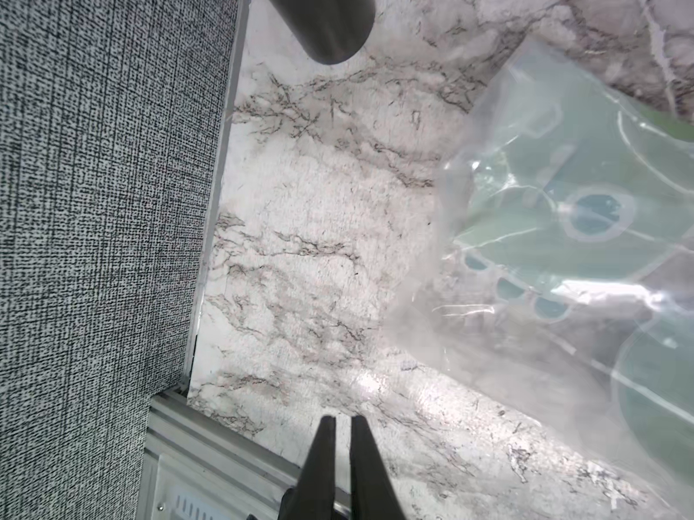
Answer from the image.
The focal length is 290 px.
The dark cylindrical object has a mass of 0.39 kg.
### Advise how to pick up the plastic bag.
Pinch a loose edge gently

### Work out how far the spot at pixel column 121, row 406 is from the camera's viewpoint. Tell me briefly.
About 356 millimeters from the camera.

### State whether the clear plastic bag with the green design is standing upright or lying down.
The plastic bag is lying down.

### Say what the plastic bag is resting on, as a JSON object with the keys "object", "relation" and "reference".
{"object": "plastic bag", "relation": "on", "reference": "marble-patterned surface"}

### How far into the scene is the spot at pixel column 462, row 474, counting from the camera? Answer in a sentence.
It's roughly 268 millimeters from the lens.

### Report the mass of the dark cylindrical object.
0.39 kg

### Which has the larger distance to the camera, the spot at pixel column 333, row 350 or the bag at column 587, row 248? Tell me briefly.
Probably the spot at pixel column 333, row 350.

